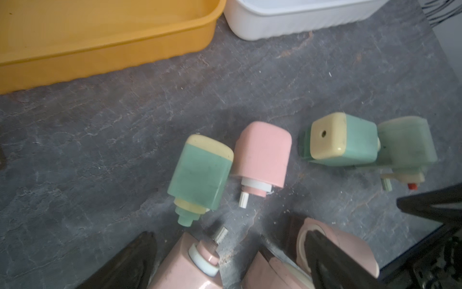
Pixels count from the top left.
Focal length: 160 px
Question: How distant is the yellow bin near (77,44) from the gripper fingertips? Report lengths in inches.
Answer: 8.9in.

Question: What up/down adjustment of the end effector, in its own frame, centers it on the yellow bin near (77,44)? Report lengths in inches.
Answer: Up: 4.0in.

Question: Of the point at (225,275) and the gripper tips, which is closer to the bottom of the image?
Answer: The point at (225,275).

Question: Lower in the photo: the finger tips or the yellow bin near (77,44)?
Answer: The finger tips.

